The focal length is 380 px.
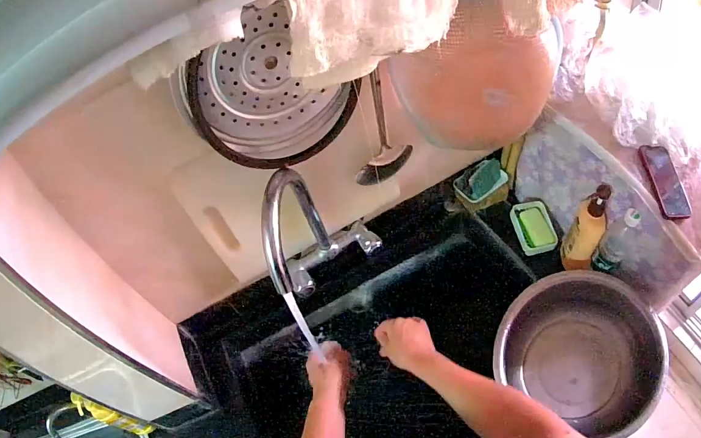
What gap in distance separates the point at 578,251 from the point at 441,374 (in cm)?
40.0

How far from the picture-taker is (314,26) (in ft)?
1.060

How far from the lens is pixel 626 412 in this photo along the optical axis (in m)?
0.464

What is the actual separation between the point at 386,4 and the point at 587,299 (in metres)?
0.622

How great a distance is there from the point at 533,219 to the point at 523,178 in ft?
0.399

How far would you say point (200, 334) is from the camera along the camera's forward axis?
2.463 feet

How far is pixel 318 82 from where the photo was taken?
40.7 centimetres

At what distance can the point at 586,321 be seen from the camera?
1.931 ft

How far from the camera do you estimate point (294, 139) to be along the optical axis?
51.8 centimetres

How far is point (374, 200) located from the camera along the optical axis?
2.451ft

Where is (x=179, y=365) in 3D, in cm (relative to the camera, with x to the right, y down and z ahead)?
(-33.9, 29.0, 64.2)

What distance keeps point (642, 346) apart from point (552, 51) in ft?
1.840

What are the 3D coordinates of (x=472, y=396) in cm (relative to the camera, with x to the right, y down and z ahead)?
(16.2, 24.7, 45.4)

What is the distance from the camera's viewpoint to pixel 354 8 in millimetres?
321

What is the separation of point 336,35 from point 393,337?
1.520ft

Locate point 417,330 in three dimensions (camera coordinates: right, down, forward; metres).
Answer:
(0.110, 0.187, 0.598)

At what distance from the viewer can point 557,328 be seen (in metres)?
0.606
